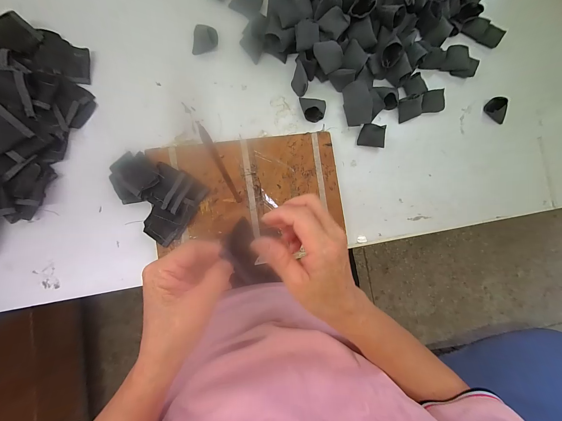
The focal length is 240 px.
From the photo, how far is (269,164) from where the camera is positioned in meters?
0.354

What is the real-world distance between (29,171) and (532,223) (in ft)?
5.945

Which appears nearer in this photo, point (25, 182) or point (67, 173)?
point (25, 182)

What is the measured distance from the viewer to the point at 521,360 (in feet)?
2.873

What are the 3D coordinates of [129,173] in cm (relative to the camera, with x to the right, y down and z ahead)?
(-20.4, -4.9, 32.0)

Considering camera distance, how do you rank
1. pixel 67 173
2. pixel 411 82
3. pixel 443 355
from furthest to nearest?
pixel 443 355, pixel 411 82, pixel 67 173

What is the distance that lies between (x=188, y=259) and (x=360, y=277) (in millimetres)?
1096

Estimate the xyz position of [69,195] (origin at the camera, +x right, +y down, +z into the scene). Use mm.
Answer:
(-293, -21, 329)

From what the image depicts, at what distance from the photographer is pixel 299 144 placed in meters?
0.362

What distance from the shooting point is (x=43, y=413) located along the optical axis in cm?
70.4

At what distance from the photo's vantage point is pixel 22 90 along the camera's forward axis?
0.965ft

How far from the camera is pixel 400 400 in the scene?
206 millimetres

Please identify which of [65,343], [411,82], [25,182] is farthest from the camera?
[65,343]

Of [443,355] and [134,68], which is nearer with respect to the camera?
[134,68]

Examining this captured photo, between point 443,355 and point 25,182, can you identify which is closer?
point 25,182

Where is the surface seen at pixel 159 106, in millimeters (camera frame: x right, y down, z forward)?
(-181, -156, 354)

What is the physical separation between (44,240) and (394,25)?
23.24 inches

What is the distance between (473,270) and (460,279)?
0.086 meters

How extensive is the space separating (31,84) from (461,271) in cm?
160.8

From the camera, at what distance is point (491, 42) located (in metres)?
0.429

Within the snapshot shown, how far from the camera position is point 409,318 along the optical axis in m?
1.150

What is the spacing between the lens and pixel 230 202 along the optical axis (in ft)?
1.125

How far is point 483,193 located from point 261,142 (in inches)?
15.58
